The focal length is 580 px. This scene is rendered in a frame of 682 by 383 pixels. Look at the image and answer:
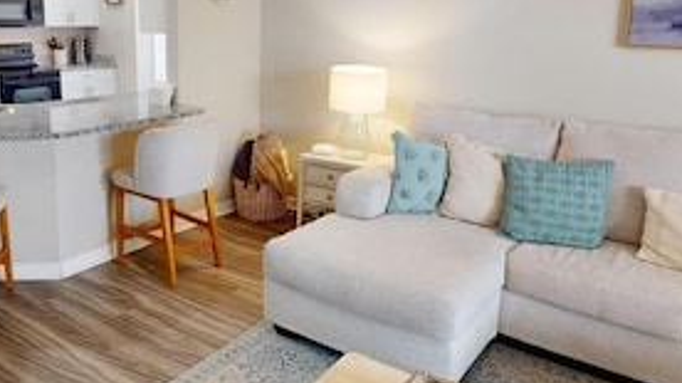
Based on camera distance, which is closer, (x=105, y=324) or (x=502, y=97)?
(x=105, y=324)

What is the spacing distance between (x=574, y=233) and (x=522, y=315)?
1.32 ft

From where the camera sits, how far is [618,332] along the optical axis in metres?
2.46

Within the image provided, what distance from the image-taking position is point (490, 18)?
323 centimetres

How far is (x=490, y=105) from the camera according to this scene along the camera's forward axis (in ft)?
10.9

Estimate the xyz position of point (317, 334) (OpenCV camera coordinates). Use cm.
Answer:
(-13, 58, 250)

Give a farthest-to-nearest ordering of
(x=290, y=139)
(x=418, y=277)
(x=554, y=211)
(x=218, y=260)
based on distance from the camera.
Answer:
(x=290, y=139) > (x=218, y=260) > (x=554, y=211) > (x=418, y=277)

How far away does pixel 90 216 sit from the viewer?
3.02 metres

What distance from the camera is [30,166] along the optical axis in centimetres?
270

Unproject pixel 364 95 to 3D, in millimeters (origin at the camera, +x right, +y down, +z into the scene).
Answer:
(96, -566, 3364)

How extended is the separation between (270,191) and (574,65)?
6.26 ft

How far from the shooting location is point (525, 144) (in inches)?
119

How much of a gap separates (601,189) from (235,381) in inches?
67.2

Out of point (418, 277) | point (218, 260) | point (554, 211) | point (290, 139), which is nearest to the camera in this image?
point (418, 277)

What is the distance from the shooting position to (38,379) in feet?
7.07

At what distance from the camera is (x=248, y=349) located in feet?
8.26

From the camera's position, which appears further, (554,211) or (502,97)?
(502,97)

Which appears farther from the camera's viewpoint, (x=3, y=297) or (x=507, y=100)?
(x=507, y=100)

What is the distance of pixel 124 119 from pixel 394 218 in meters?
1.40

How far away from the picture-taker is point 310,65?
3.87 meters

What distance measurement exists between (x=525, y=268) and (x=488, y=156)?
0.60 meters

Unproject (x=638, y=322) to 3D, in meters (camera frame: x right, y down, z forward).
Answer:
(0.99, 0.43, 2.37)

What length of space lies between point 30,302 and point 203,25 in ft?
6.34
